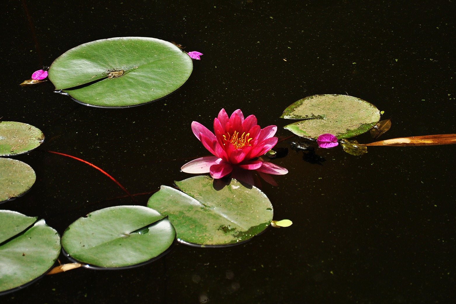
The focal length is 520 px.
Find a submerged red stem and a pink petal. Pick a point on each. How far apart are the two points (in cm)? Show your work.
Submerged red stem: pixel (98, 169), depth ≈ 63.9 cm
Pink petal: pixel (200, 165), depth ≈ 63.5 cm
Gap across the image ≈ 12.6 cm
Depth gap = 63.9 − 63.5 = 0.4 cm
Straight-line distance = √(gap across the image² + depth gap²) = √(12.6² + 0.4²) = 12.6 cm
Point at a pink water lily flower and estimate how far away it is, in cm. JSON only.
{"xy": [236, 149], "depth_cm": 63.3}
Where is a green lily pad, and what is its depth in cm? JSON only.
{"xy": [121, 71], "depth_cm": 74.4}
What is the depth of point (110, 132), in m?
0.687
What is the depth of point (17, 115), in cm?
69.8
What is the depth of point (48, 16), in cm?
87.8
